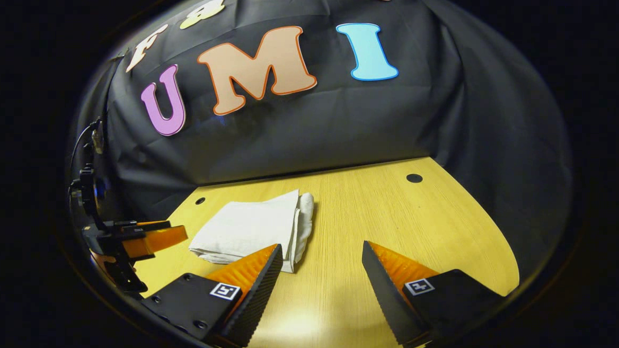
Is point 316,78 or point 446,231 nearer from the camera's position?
point 446,231

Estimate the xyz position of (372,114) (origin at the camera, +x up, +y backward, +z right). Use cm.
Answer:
(22.6, -50.9, 20.7)

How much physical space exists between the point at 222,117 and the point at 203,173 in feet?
1.12

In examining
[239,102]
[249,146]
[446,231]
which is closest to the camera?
[446,231]

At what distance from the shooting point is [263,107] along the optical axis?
0.53 meters

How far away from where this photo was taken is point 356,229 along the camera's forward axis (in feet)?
1.22

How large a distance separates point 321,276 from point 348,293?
0.07 m

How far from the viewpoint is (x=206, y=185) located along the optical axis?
0.80 meters

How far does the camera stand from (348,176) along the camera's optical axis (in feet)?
1.94

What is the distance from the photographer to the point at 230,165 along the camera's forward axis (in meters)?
0.68

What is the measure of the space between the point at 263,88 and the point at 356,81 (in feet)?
1.01

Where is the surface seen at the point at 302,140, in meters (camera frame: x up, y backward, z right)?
(0.134, -0.590, -0.024)

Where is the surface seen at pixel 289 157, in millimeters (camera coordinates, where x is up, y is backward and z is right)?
(72, -633, -75)

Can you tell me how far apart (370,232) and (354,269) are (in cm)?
10.9

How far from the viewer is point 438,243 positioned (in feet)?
0.85

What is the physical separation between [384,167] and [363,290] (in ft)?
1.60

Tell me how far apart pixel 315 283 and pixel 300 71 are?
65.8 cm

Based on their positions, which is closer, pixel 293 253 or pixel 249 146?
pixel 293 253

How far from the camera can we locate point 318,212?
1.523 feet

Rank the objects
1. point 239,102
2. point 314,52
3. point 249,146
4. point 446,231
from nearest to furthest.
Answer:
point 446,231, point 314,52, point 239,102, point 249,146

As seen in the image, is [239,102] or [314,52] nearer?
[314,52]

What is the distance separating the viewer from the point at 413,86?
0.43m

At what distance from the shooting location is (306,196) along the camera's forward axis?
17.89 inches
